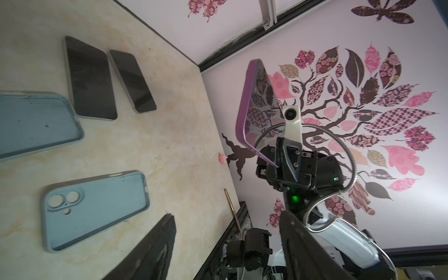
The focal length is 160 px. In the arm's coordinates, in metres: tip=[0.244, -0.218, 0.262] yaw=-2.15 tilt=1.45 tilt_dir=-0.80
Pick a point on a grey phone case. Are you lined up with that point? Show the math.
Grey phone case: pixel (114, 197)
Where the gripper would land if lowered straight down: (28, 273)
Gap right in the picture: about 0.043 m
Gap up in the picture: about 0.101 m
Picture right, in the arm's axes = (cos(yaw), sin(yaw)) = (cos(-2.15), sin(-2.15)) = (-0.547, -0.837)
Picture up, in the arm's axes = (-sin(yaw), cos(yaw)) = (0.837, -0.547)
Move = gap right * picture right + gap up * picture up = 0.043 * (-0.547, -0.837) + 0.101 * (0.837, -0.547) = (0.061, -0.091) m
Goal = tip + move = (0.244, -0.218) + (0.061, -0.091) = (0.305, -0.309) m
Distance to move = sqrt(0.061^2 + (-0.091)^2) = 0.110 m
Lined up (within 0.02 m)? 0.110 >= 0.02, so no
